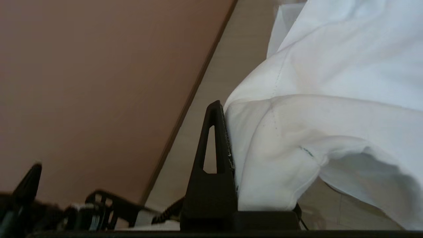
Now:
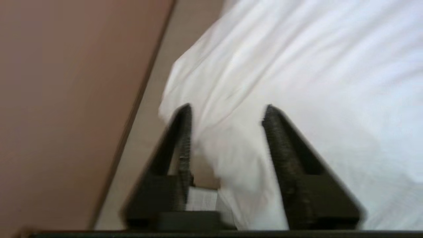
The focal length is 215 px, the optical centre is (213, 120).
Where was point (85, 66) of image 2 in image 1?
[154, 62]
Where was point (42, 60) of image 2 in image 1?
[124, 54]
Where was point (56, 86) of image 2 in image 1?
[131, 76]
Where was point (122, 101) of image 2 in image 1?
[180, 96]
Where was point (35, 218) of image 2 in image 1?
[104, 185]
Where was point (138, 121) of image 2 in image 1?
[191, 116]
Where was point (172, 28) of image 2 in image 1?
[230, 32]
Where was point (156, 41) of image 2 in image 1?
[214, 43]
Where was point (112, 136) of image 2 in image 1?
[168, 126]
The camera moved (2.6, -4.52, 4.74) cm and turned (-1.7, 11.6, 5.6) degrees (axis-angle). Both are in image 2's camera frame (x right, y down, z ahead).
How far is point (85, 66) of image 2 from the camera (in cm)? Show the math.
Match in image 1: (154, 62)
Lens distortion: small
Corrected for the turn = (154, 62) rotated by (1.7, -11.6, -5.6) degrees = (97, 59)
Parallax in x = 97 - 85 = 12 px
Pixels from centre = 97 - 213 = -116 px
Depth = (focal length * move right - pixels from centre * move ahead) / parallax = (215 * 2.6 - (-116) * 4.74) / 12 = (559 - (-549.84)) / 12 = 1108.84 / 12 = 92.4 cm
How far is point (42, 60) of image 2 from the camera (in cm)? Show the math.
Match in image 1: (124, 54)
Lens distortion: small
Corrected for the turn = (124, 54) rotated by (1.7, -11.6, -5.6) degrees = (59, 51)
Parallax in x = 59 - 42 = 17 px
Pixels from centre = 59 - 213 = -154 px
Depth = (focal length * move right - pixels from centre * move ahead) / parallax = (215 * 2.6 - (-154) * 4.74) / 17 = (559 - (-729.96)) / 17 = 1288.96 / 17 = 75.8 cm
